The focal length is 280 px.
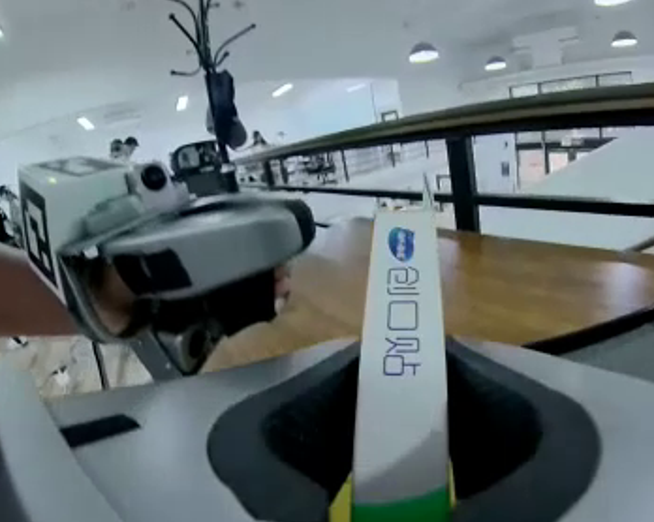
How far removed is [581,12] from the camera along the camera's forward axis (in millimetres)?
3314

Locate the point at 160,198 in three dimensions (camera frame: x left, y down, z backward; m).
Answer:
(0.124, -0.041, -0.203)

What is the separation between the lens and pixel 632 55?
3396 millimetres

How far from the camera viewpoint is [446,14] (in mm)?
4707

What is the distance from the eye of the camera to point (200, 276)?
0.454ft

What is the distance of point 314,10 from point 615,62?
8288 millimetres

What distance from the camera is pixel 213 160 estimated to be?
6.909 feet

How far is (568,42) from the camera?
4.151 meters

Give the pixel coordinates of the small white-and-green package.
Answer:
(406, 329)

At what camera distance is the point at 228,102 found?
121.4cm

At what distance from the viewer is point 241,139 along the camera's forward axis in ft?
4.317

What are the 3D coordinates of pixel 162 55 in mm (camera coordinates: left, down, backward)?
(3387, -3623, -4400)
